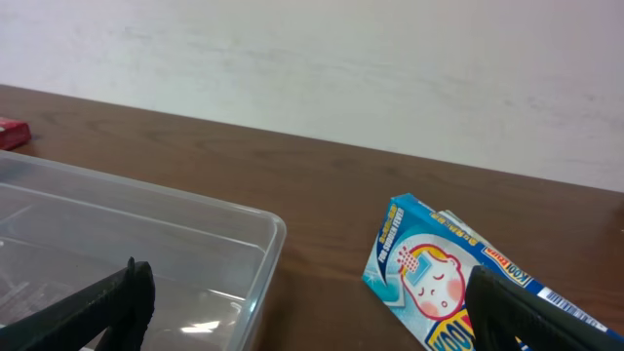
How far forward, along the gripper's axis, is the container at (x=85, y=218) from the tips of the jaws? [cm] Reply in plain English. Measured along the approach axis, the fingertips are short of the container by 16.9 cm.
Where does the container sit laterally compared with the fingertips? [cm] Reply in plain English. The side-to-side move that centers the gripper on the container is 20.4 cm to the left.
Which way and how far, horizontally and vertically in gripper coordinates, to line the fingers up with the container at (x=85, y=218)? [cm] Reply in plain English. The alignment correction needed for the container at (x=85, y=218) in the gripper's own frame is 20.4 cm to the left and 8.4 cm down.
